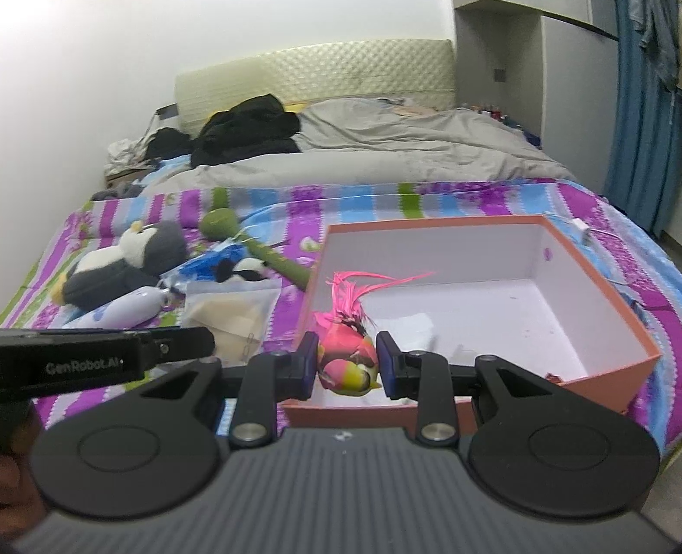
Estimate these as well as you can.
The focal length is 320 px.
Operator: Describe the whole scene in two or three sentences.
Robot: A black gripper holds a small, colorful object with bright pink strands in a bedroom. Beyond it, an open box with a white interior sits on a brightly striped cover, with plush toys and other items to its left. At the back are rumpled grey bedding, a pale quilted headboard, a wardrobe and a blue curtain.
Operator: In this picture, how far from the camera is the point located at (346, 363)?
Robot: Approximately 0.125 m.
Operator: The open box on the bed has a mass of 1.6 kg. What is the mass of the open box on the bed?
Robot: The open box has a mass of 1.6 kg.
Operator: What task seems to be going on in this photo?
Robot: The gripper seems to be moving a small, colorful object into or out of the open box.
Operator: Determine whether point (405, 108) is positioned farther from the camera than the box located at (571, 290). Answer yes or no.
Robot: yes
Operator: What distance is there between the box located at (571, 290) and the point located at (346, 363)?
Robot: approx 0.382 m
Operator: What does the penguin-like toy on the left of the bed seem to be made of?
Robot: Soft plush fabric
